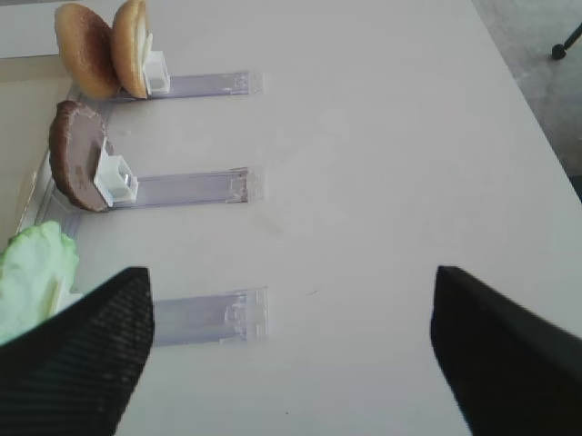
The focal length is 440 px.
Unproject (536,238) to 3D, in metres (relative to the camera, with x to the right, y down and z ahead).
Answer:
(0.183, 0.026, 0.337)

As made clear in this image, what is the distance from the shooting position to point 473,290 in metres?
0.102

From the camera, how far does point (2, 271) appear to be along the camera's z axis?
0.227m

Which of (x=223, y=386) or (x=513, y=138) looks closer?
(x=223, y=386)

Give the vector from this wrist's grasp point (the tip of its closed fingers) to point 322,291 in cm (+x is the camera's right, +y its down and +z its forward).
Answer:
(2.0, 3.5, 18.7)

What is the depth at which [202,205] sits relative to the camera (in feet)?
1.158

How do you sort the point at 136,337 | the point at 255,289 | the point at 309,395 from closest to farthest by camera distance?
1. the point at 136,337
2. the point at 309,395
3. the point at 255,289

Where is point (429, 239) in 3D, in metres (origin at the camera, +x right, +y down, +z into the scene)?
(0.103, 0.027, 0.336)

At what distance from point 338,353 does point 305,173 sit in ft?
0.505

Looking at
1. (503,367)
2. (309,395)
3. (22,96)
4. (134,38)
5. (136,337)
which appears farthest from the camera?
(22,96)

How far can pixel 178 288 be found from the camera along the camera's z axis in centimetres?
30.9

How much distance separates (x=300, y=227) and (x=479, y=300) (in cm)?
24.6

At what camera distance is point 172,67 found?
46.9 centimetres

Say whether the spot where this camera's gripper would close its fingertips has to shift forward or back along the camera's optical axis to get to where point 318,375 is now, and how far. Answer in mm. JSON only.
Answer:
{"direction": "forward", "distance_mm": 153}

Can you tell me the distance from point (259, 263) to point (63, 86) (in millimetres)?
284

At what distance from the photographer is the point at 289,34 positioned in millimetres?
505

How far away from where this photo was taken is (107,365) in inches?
3.75

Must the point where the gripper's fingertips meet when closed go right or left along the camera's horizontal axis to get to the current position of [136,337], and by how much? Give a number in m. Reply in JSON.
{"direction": "left", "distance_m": 0.038}

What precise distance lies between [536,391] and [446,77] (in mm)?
429

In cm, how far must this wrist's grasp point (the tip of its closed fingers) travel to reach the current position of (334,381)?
17.5

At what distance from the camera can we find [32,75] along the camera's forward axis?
17.70 inches

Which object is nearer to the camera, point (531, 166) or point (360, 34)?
point (531, 166)

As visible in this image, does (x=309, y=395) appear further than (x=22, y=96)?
No

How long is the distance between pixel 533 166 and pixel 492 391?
0.340m

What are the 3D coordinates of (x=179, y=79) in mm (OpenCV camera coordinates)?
(-115, -126, 451)

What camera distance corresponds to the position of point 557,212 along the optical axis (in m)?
0.353

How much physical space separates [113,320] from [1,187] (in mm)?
332
